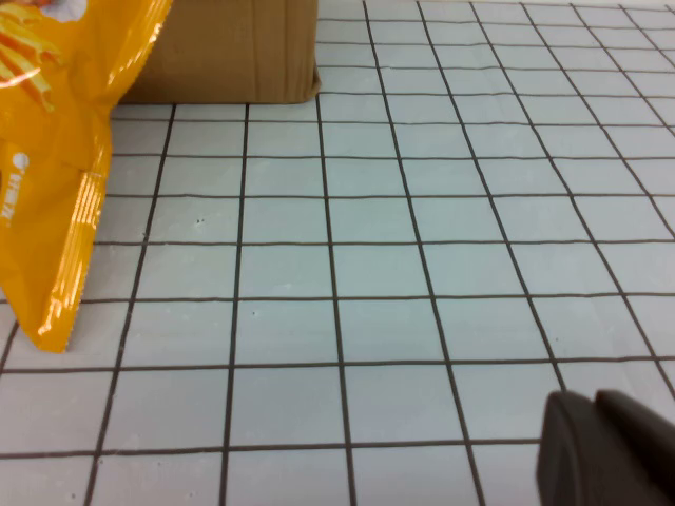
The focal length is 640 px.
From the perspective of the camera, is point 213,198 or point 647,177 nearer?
point 213,198

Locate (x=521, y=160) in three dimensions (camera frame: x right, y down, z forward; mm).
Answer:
(118, -68, 409)

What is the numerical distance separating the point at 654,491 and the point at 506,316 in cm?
24.0

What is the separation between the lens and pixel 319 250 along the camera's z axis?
339mm

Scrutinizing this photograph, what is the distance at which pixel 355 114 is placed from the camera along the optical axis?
433 mm

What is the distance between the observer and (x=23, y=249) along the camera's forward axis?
0.860ft

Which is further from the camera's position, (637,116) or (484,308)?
(637,116)

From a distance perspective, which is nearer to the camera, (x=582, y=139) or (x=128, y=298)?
(x=128, y=298)

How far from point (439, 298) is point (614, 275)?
0.323 feet

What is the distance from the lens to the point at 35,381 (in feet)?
0.893

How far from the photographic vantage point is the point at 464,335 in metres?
0.306

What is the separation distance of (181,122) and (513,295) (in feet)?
0.767

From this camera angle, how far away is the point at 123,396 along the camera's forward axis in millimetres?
270

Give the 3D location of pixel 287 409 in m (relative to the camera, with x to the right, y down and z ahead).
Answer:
(-0.020, 0.061, 0.271)

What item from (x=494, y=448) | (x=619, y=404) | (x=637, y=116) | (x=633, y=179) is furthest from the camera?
(x=637, y=116)

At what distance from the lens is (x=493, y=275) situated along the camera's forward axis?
33.6cm

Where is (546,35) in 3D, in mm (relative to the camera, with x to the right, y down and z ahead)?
(175, -192, 535)

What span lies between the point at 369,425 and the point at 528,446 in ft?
0.219

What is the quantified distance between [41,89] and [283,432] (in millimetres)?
167

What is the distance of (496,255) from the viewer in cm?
34.6

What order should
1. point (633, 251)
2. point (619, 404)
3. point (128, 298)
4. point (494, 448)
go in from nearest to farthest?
point (619, 404) < point (494, 448) < point (128, 298) < point (633, 251)

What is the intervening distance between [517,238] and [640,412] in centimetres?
26.1

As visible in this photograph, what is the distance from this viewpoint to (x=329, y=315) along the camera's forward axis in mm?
309
